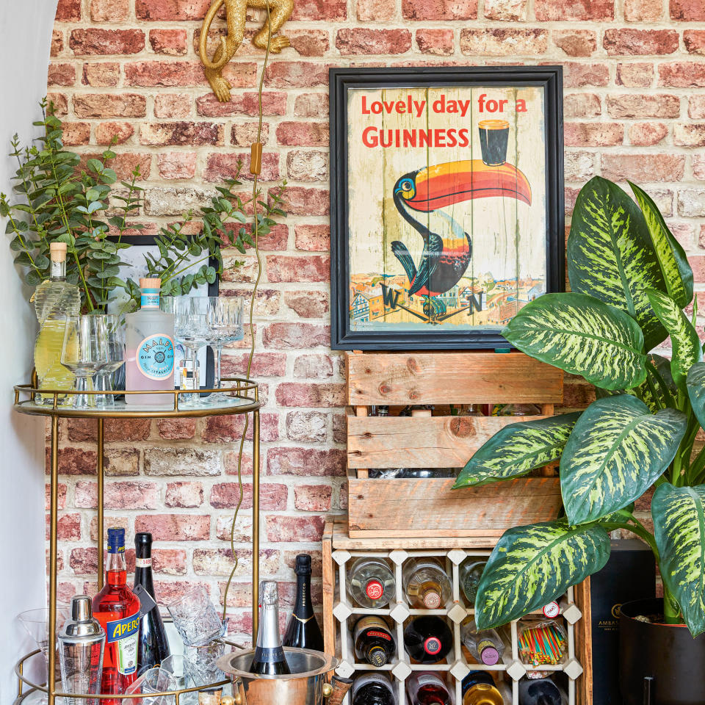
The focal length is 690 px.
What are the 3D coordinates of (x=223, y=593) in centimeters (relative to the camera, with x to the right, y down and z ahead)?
(-31, 57, 165)

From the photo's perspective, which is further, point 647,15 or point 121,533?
point 647,15

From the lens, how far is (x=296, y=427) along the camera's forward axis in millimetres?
1669

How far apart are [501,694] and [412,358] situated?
0.73 metres

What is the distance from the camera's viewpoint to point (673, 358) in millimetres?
1277

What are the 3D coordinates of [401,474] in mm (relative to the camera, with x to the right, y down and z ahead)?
(103, 258, 1465)

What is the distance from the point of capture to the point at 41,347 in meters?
1.40

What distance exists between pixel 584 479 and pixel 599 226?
1.83 ft

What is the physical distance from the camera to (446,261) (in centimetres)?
165

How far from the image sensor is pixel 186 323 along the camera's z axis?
1.35m

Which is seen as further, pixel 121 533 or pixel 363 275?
pixel 363 275

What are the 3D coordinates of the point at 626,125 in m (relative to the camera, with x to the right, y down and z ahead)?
(0.65, -0.54, 1.66)

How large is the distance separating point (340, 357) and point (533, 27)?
2.99 ft

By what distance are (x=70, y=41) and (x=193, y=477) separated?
109 centimetres

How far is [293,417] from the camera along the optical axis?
5.48 feet

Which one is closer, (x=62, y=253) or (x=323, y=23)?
(x=62, y=253)

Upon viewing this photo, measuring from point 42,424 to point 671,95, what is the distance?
1.69m

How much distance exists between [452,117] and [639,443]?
903mm

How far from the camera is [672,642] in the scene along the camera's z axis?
4.20 ft

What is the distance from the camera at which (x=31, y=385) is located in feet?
4.81

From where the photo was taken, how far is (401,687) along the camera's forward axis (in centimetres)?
139
